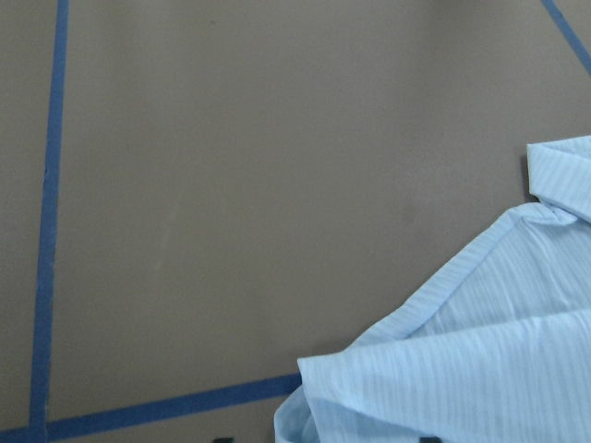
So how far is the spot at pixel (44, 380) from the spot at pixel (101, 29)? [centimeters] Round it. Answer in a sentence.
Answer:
Measured point to point, the spot at pixel (44, 380) and the spot at pixel (101, 29) are 27 cm apart.
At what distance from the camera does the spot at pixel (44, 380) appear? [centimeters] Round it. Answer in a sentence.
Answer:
From the viewpoint of this photo, the spot at pixel (44, 380) is 23 cm away.
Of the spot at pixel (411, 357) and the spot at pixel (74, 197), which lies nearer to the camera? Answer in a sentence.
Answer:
Measured from the camera, the closer of the spot at pixel (411, 357) and the spot at pixel (74, 197) is the spot at pixel (411, 357).
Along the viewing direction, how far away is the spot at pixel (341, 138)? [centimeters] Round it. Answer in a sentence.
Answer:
The picture puts the spot at pixel (341, 138) at a depth of 30 cm.
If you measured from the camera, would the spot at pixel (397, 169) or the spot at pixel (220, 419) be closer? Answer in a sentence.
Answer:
Comparing the spot at pixel (397, 169) and the spot at pixel (220, 419), the smaller distance from the camera belongs to the spot at pixel (220, 419).
